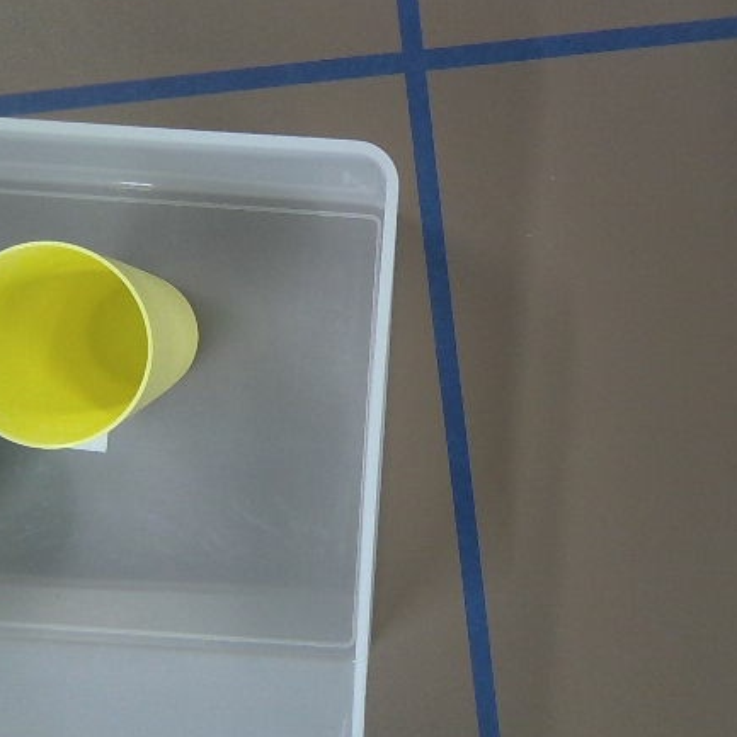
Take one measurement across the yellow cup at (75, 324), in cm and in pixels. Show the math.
True span ≈ 8.5 cm
Opposite edges: (28, 446), (102, 256)
Apparent span = √((102 - 28)² + (446 - 256)²) = 204 px
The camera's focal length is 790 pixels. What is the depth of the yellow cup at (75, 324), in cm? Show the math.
Distance from the camera = focal length · true span / apparent span = 790 · 8.5 / 204 = 32.9 cm
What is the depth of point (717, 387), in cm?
37.8
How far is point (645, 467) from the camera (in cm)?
37.9
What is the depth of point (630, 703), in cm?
38.5
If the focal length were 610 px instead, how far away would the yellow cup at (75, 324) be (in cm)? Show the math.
Distance from the camera = focal length · true span / apparent span = 610 · 8.5 / 204 = 25.4 cm
